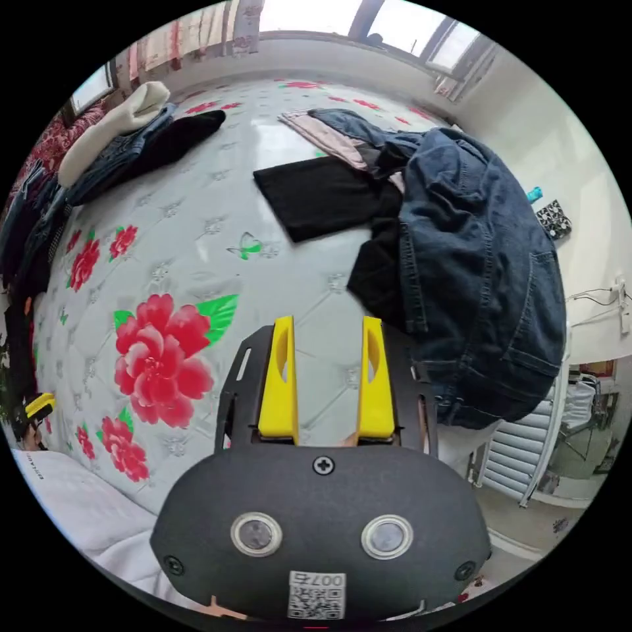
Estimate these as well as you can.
Which object, the spot at pixel <252, 262> or the spot at pixel <269, 160>, has more distance to the camera?

spot at pixel <269, 160>

Which object, the spot at pixel <361, 164> or the spot at pixel <201, 345>, has more distance to the camera?

spot at pixel <361, 164>

Which object, the spot at pixel <305, 194> or the spot at pixel <330, 392>, has more distance to the camera?

spot at pixel <305, 194>

Find the distance between the spot at pixel <330, 392> and the spot at pixel <332, 253>. (Unit: cm) Digits only.

19.1

